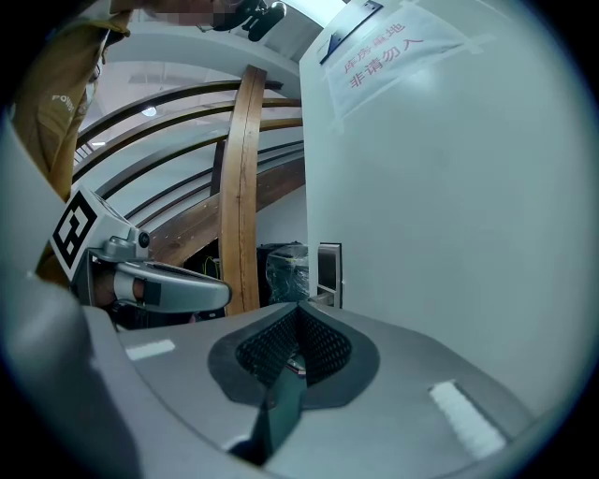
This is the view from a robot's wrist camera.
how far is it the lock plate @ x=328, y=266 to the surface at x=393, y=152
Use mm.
249
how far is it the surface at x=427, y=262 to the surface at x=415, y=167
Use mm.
125
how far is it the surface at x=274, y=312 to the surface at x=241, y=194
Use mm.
568
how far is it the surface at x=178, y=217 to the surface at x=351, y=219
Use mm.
702
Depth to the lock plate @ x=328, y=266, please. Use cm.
31.0
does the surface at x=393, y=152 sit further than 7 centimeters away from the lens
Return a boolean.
True
